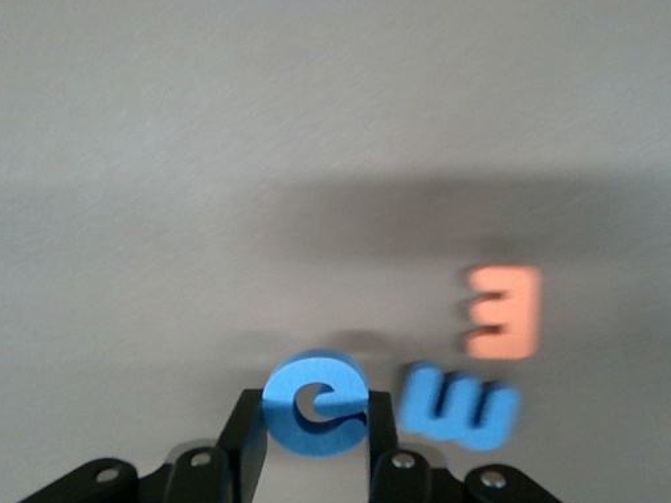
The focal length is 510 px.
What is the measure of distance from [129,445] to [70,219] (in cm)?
8.9

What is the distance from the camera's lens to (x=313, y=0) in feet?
0.561

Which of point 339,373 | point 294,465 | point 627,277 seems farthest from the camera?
point 294,465

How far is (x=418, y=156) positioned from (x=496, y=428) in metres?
0.098

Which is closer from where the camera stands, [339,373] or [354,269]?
[339,373]

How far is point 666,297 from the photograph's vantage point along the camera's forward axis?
0.174 metres

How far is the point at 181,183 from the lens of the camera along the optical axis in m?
0.184

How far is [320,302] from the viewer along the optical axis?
18.5cm

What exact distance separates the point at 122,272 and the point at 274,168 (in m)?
0.069

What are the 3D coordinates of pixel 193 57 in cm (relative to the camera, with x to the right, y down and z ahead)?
(-4.9, -6.7, 17.7)

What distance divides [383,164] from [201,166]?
6.4cm

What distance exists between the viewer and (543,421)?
0.603 feet

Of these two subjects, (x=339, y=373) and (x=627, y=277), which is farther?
(x=627, y=277)

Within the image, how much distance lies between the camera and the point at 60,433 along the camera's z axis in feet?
0.662

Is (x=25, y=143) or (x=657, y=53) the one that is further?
(x=25, y=143)

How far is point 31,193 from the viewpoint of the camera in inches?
7.46

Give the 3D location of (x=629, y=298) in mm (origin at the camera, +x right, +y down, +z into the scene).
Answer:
(102, 16, 175)

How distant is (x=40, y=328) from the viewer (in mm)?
197

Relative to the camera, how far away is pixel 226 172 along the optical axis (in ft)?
0.597

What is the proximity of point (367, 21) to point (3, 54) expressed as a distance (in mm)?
131

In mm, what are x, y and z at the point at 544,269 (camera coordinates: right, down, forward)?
(73, 6, 176)

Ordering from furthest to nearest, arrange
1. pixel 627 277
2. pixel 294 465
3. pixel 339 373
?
pixel 294 465, pixel 627 277, pixel 339 373
